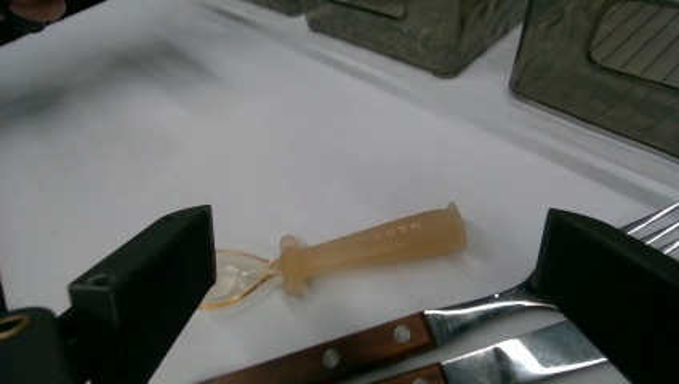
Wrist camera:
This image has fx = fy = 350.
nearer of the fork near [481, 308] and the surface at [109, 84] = The fork near [481, 308].
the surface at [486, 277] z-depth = 13.9 centimetres.
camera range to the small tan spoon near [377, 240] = 14.4 centimetres.
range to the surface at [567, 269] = 7.9 centimetres.
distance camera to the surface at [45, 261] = 19.1 centimetres.
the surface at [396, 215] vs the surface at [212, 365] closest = The surface at [212, 365].
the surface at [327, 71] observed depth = 25.5 centimetres.
